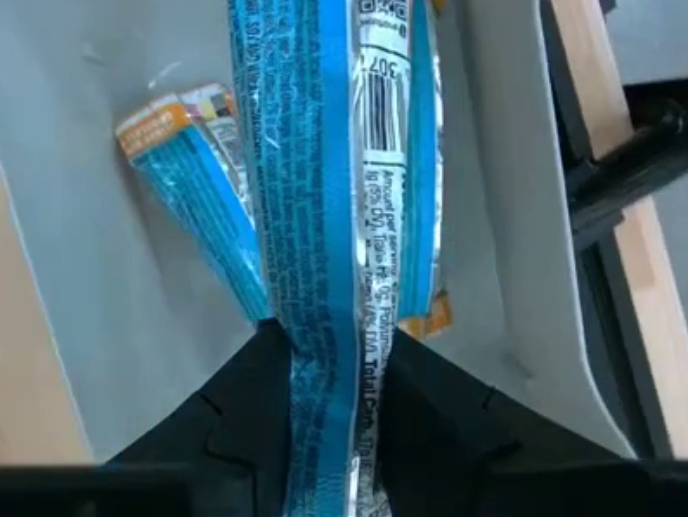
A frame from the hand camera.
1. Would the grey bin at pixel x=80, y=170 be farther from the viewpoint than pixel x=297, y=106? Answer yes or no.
Yes
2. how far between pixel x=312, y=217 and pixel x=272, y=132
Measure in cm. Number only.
1.5
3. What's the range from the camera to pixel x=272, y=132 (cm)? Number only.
8.7
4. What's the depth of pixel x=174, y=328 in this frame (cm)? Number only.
20.7
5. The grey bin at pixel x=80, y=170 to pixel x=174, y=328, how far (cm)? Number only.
7.2
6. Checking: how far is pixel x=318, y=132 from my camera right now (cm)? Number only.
8.6
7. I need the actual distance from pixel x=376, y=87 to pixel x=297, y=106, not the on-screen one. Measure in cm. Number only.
1.3
